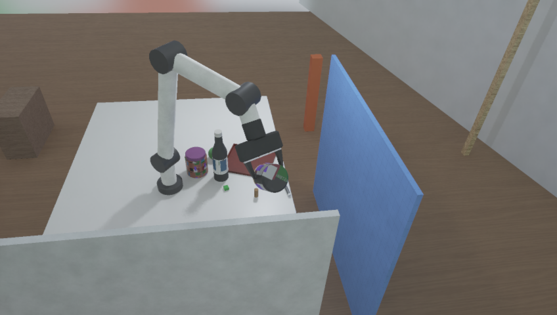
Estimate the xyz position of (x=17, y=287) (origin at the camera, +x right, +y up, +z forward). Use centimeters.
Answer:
(-62.3, -31.1, 90.4)

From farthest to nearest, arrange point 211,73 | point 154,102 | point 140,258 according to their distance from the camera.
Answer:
point 154,102 > point 211,73 > point 140,258

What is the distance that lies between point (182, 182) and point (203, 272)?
1.940 ft

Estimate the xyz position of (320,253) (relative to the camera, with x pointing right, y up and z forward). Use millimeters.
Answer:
(112, -255, 1003)

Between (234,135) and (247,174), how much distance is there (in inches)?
11.60

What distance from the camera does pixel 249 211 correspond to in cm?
143.1

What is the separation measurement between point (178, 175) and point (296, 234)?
74.1cm

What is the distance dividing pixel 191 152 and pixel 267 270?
0.683m

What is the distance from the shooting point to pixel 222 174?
1526mm

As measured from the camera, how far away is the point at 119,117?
1.880 metres

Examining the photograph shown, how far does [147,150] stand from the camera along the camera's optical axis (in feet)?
5.542

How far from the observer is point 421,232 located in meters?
2.407

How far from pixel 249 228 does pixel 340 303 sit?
1.324 m

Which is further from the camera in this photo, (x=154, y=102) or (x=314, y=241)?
(x=154, y=102)

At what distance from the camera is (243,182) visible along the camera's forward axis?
1.556m

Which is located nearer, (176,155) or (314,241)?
(314,241)

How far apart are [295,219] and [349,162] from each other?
100.5 cm

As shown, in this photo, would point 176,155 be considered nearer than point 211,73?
No

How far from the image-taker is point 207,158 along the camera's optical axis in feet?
5.459

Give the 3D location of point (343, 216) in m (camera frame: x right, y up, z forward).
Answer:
(0.343, -0.309, 1.990)

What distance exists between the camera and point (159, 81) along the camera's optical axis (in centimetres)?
115.0

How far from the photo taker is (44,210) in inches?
95.11

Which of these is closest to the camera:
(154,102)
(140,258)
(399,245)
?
(140,258)
